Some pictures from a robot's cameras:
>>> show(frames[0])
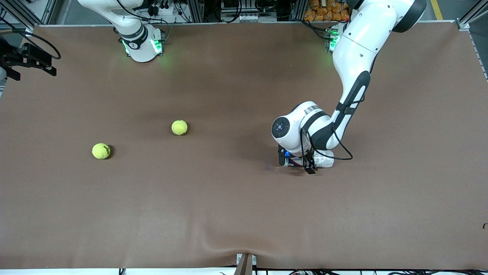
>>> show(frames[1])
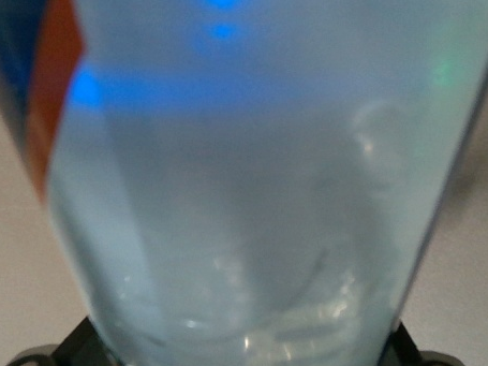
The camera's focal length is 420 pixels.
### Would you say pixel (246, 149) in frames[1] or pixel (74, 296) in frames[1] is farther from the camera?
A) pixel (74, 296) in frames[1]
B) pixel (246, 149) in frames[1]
A) pixel (74, 296) in frames[1]

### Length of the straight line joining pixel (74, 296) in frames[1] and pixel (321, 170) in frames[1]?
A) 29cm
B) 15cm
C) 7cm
B) 15cm

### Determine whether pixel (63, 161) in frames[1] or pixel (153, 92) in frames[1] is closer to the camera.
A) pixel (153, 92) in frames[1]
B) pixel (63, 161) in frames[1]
A) pixel (153, 92) in frames[1]

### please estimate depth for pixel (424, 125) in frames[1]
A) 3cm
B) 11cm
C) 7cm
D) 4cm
B) 11cm

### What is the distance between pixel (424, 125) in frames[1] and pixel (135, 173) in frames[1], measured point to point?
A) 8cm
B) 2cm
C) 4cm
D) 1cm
A) 8cm

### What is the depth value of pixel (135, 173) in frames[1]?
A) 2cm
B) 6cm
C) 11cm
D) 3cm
C) 11cm

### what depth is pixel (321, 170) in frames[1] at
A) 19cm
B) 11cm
B) 11cm

